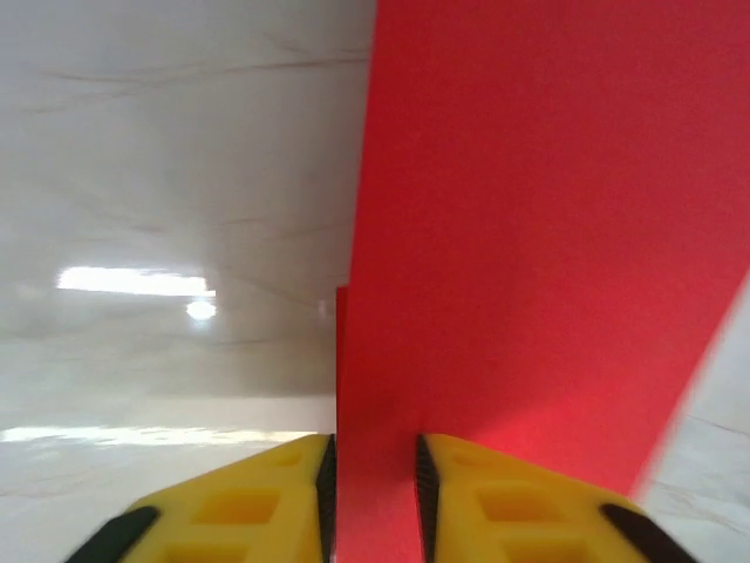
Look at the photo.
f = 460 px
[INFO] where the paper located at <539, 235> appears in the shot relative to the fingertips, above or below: above
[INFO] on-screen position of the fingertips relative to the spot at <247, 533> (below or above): above
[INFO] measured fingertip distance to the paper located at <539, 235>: 53 millimeters
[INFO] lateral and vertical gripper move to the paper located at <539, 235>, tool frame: right 28 millimeters / up 45 millimeters
